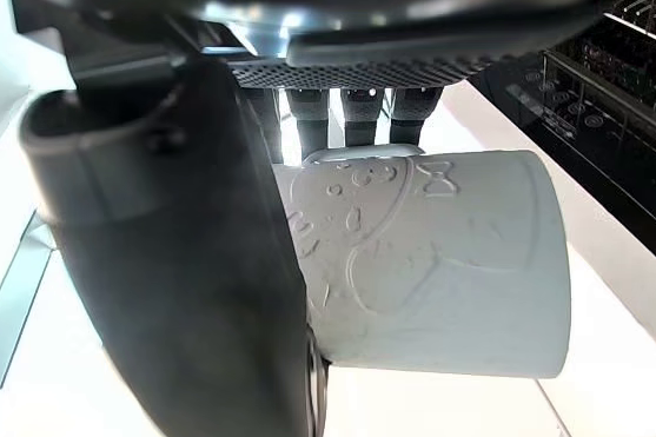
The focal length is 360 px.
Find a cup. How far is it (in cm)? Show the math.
Pixel: (425, 255)
Edges: (422, 152), (422, 371)
Size in the image = 371 − 152 = 219 px
True size ≈ 6.0 cm
Depth = focal length × true size / size in the image = 360 × 6.0 / 219 = 9.9 cm
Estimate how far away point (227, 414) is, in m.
0.063
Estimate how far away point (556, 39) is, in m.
0.063
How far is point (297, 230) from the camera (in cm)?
10.4
